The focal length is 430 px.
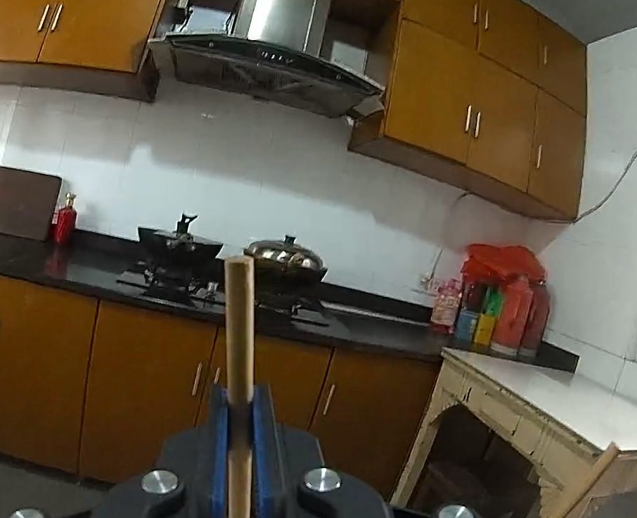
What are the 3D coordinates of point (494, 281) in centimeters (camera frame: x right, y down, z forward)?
(83.5, 9.0, 191.9)

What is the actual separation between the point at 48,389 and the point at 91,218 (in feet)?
2.59

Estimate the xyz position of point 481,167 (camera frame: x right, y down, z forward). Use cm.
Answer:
(68.1, -37.7, 167.5)

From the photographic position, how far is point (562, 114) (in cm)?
178.6

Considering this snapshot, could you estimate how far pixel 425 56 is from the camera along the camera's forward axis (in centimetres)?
157.8

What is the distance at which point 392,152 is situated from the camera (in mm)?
1753

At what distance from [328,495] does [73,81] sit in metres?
1.83

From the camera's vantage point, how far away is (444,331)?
1.98 m

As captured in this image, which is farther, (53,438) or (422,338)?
(422,338)

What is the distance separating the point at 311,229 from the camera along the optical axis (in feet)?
6.22

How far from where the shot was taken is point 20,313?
1.10 metres

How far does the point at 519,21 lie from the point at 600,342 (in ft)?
4.87

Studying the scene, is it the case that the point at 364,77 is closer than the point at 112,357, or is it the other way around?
the point at 112,357

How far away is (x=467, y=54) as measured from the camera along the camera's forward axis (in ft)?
5.34

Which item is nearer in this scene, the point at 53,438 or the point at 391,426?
the point at 53,438

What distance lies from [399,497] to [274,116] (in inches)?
63.92

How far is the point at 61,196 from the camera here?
160.7 cm
